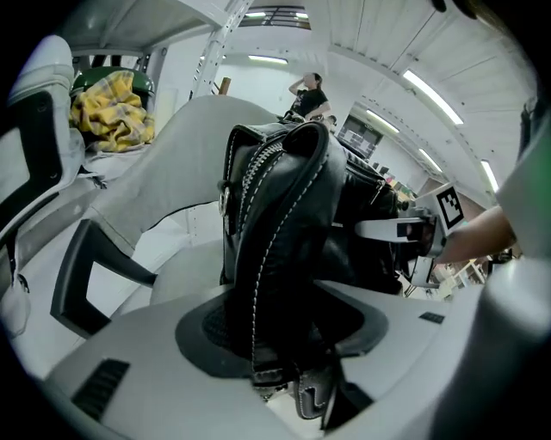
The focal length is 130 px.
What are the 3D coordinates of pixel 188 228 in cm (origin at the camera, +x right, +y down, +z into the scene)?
(-43.5, 4.4, 56.7)

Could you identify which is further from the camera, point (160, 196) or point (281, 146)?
point (160, 196)

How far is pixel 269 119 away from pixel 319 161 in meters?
0.32

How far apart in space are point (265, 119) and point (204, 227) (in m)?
0.59

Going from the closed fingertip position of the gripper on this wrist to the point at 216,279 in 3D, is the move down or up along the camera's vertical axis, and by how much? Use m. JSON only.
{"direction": "down", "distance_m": 0.092}

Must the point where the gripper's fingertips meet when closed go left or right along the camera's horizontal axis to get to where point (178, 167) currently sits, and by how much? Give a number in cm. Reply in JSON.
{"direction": "left", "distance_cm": 20.5}

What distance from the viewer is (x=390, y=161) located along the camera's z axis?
382.7cm

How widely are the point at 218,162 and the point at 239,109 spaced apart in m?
0.14

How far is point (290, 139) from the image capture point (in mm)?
84

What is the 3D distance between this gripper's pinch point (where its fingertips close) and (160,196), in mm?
267

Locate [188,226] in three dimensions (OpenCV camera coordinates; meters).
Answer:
(-0.436, 0.035, 0.562)

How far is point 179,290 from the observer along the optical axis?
0.735 feet

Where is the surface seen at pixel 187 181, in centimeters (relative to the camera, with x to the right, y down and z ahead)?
(-19.8, -8.3, 24.6)

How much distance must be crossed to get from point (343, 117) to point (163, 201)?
5.01 metres

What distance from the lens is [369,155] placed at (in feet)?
14.59

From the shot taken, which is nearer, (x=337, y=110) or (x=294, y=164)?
(x=294, y=164)

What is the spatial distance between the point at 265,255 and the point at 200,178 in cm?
28.5

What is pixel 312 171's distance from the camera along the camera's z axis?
7.1 centimetres

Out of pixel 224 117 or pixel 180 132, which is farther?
pixel 224 117

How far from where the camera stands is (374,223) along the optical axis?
14.6cm

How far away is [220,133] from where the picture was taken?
25.1cm

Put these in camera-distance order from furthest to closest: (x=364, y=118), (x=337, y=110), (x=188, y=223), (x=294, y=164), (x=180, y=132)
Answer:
(x=364, y=118) > (x=337, y=110) > (x=188, y=223) > (x=180, y=132) > (x=294, y=164)

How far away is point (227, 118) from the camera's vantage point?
9.56 inches

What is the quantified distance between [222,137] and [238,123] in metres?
0.05

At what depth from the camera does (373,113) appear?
3059 millimetres

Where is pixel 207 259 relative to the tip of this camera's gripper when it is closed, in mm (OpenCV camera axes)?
(-190, 54, 198)

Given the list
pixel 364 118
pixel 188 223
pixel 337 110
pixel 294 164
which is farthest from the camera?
pixel 364 118
